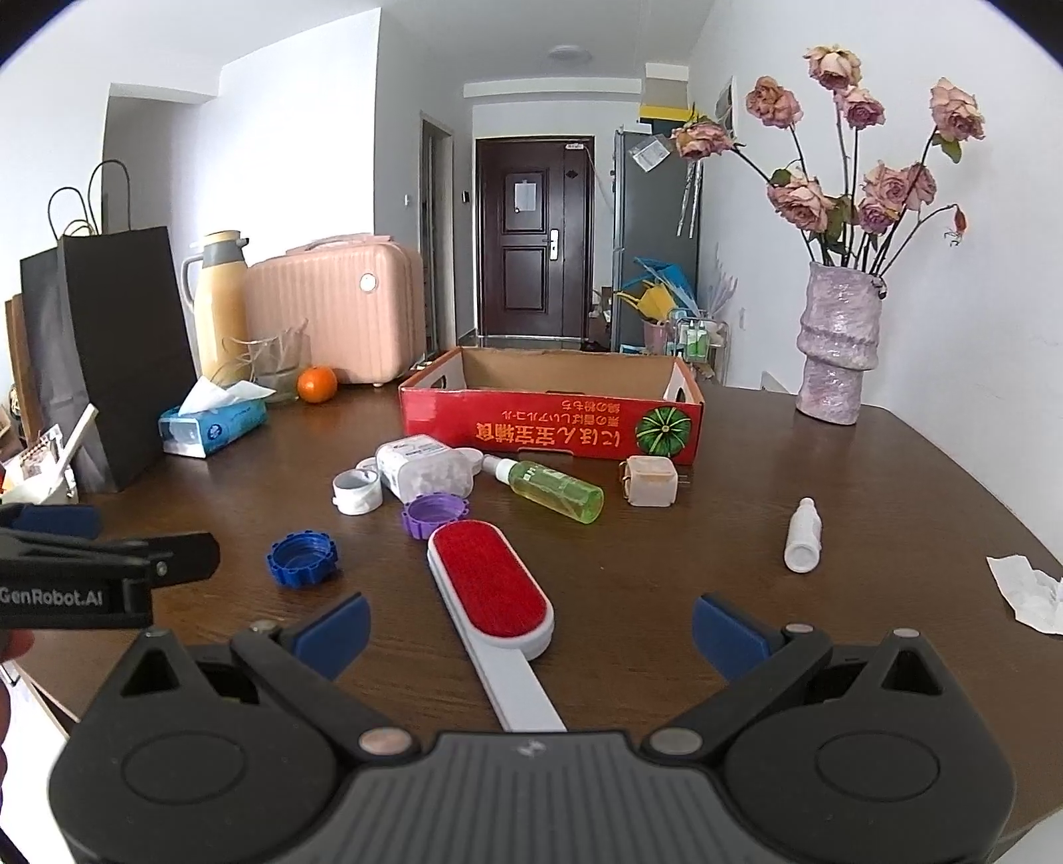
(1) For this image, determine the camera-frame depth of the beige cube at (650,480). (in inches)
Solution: around 16.9 in
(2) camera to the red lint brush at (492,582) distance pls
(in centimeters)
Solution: around 30.1 cm
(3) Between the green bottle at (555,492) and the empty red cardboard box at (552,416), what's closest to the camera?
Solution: the green bottle
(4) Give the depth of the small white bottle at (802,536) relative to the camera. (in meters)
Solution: around 0.348 m
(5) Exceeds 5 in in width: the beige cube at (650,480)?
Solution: no
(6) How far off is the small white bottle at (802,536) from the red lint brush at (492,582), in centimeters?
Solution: around 24.3 cm
